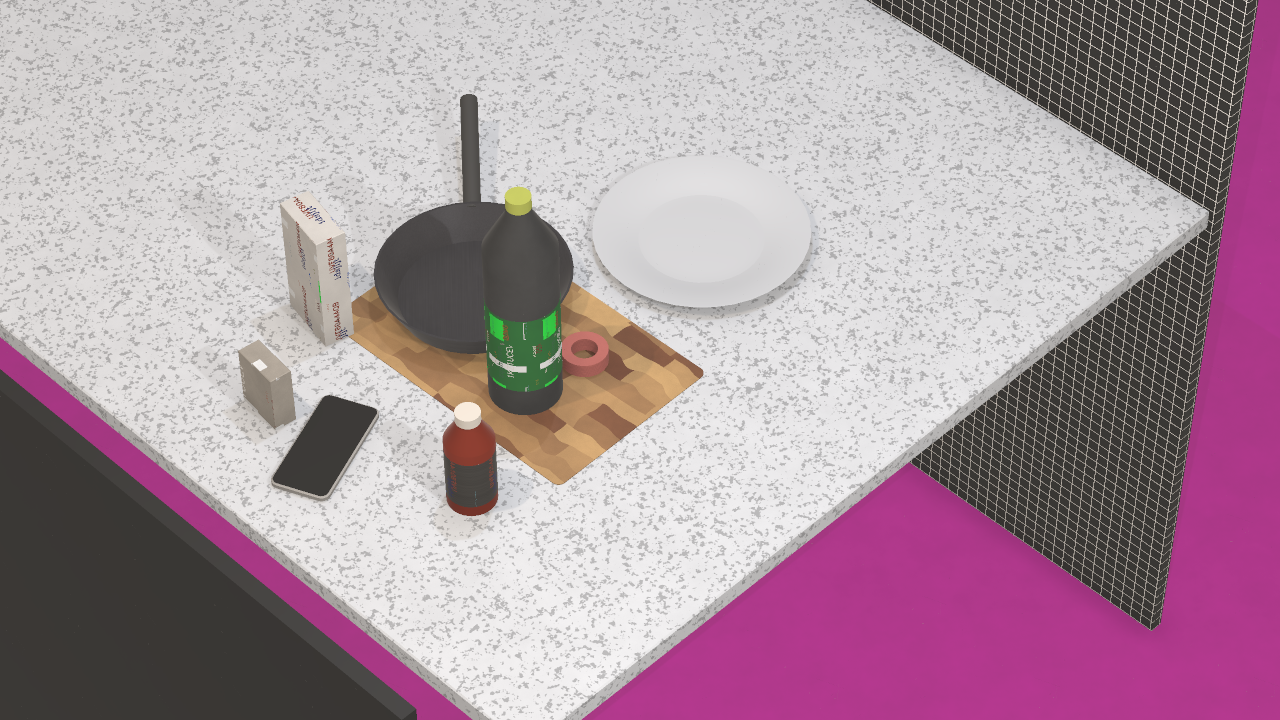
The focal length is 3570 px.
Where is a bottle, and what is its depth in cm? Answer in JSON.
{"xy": [470, 462], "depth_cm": 400.3}
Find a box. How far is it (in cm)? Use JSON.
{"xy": [267, 384], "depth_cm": 411.2}
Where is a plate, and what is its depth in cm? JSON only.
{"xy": [701, 231], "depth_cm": 438.5}
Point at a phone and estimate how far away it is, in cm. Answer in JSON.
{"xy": [325, 448], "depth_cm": 413.0}
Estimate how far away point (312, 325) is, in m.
4.263
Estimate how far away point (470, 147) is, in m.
4.408
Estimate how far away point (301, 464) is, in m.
4.113
